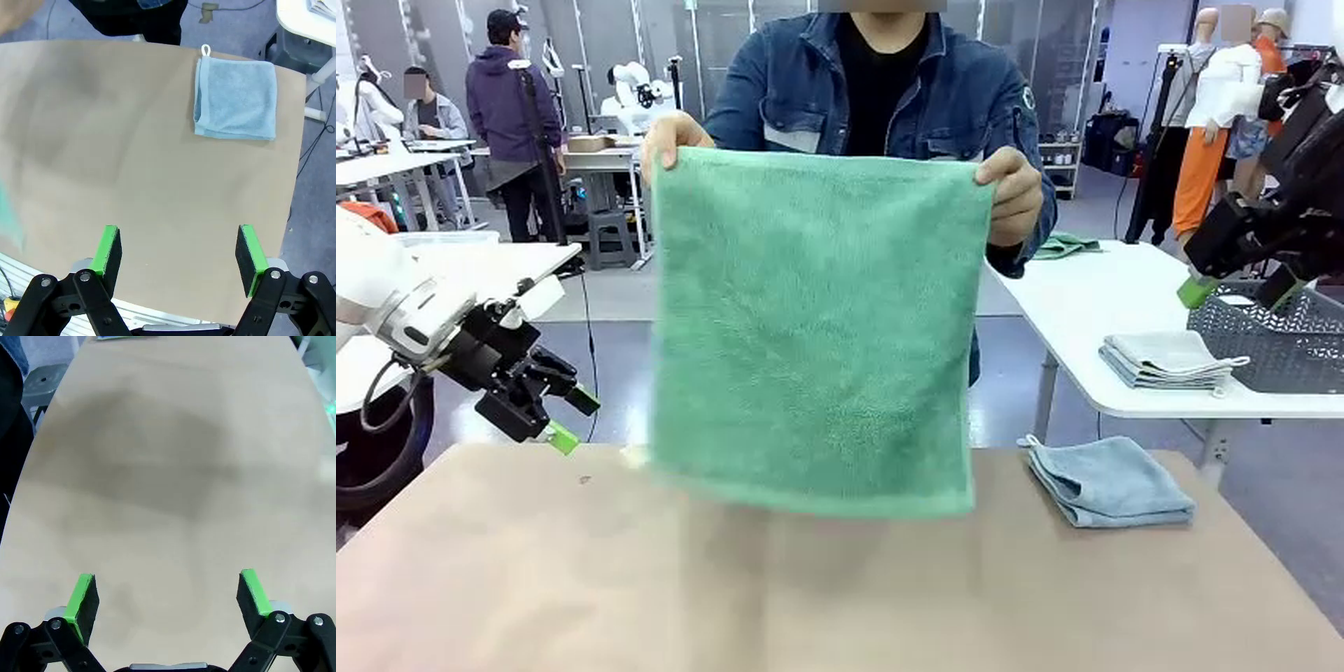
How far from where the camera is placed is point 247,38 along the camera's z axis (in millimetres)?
1428

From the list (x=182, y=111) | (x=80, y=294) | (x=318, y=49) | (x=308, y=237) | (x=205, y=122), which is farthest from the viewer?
(x=308, y=237)

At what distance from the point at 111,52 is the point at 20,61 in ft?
0.945

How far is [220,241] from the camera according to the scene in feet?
1.666

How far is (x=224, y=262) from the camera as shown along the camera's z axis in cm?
50.3

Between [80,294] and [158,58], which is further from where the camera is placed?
[158,58]

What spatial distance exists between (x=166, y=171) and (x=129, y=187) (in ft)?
0.280

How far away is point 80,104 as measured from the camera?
566mm

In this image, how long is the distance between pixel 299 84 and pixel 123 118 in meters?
0.410

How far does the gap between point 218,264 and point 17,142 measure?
1.876 ft

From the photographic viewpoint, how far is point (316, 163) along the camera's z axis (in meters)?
1.325

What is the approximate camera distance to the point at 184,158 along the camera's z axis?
0.528 meters

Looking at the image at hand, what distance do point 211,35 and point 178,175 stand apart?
1293 mm

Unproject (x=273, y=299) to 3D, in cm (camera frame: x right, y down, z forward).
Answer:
(4.0, 5.0, 8.3)

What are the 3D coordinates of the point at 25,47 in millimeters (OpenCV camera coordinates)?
(-419, -354, 605)

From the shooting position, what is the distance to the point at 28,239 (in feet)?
1.838

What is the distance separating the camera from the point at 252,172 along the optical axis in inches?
20.08

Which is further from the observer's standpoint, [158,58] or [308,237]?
[308,237]

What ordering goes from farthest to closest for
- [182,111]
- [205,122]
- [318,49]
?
1. [318,49]
2. [182,111]
3. [205,122]

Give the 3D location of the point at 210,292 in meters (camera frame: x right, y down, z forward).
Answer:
(0.092, 0.269, 0.502)

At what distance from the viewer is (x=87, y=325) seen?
66.9cm

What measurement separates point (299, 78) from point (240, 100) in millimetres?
169

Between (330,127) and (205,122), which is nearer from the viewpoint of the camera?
(205,122)
